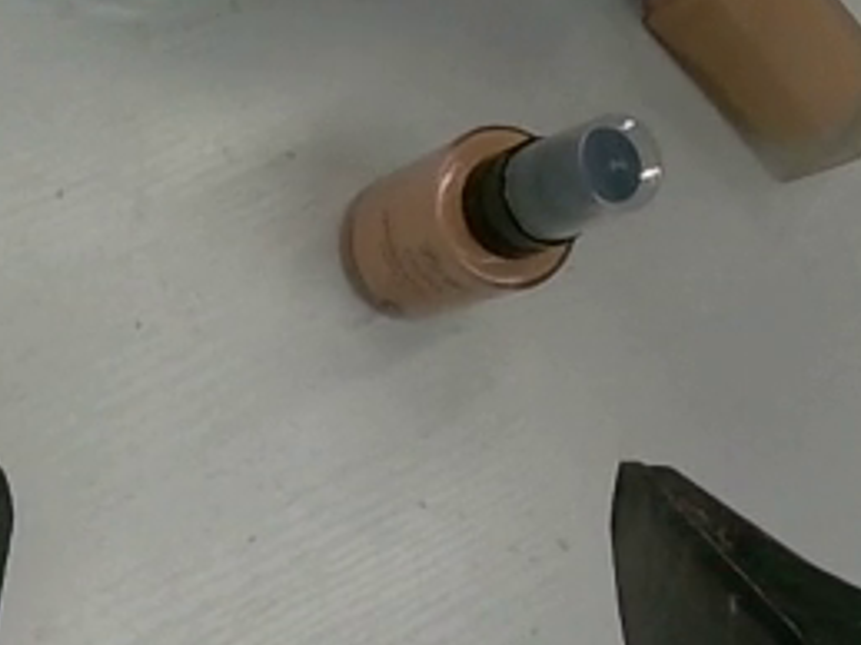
Width across the bottle located at x=483, y=217, please. (in meters)
0.034 metres
Give me the range from the camera to the bottle located at x=483, y=217. (in meters)
0.273 metres
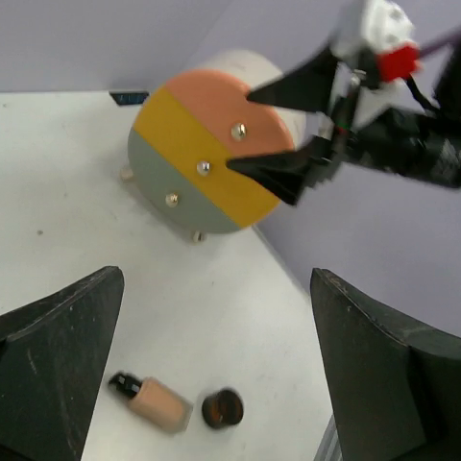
Give me the range from the camera to the bottle located at x=153, y=400. (in meters)
0.411 metres
